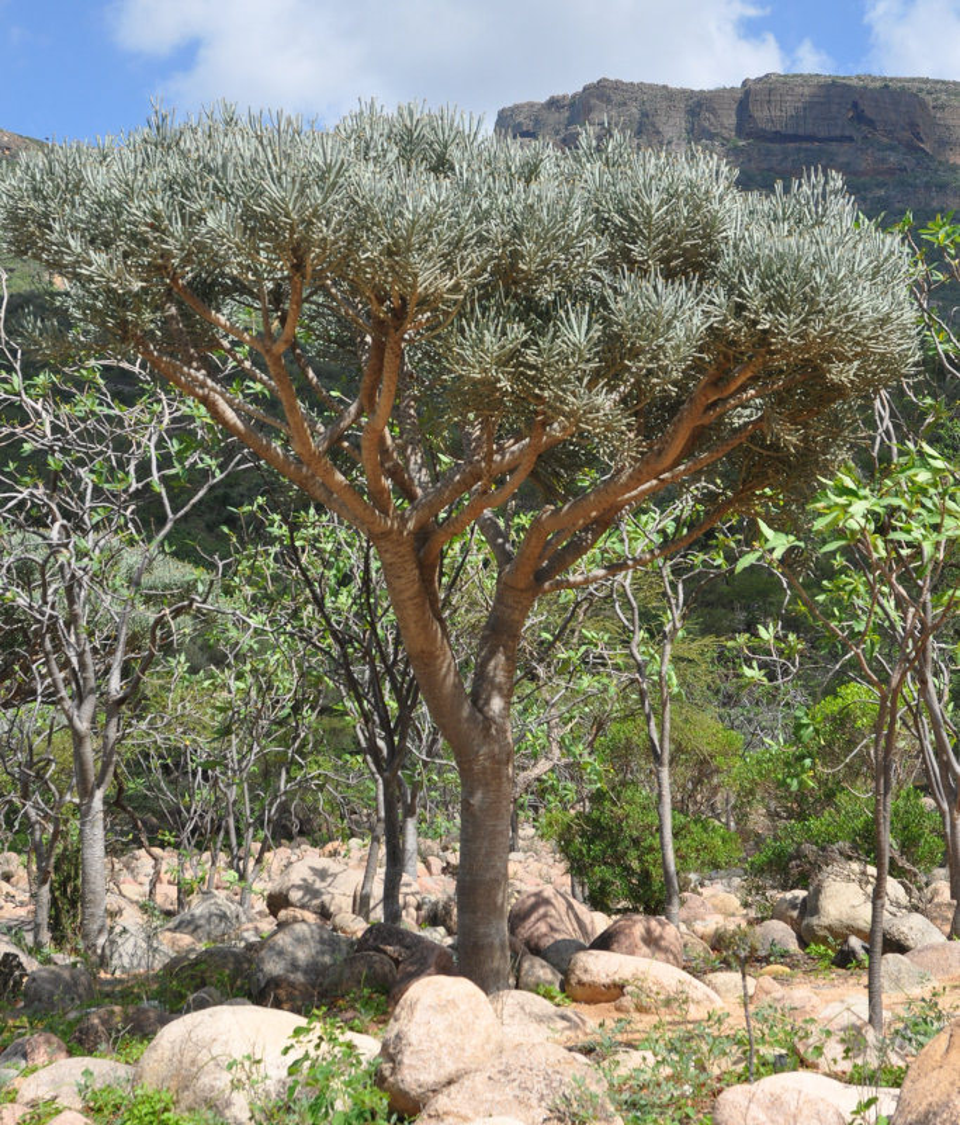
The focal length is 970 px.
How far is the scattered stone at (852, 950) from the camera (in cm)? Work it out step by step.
Edge pixels: (831, 959), (868, 959)
Physical size ≈ 30.5 cm
Size in pixels = 868 - 831 = 37 px
Depth = focal length · physical size / size in pixels = 970 · 30.5 / 37 = 799.6 cm
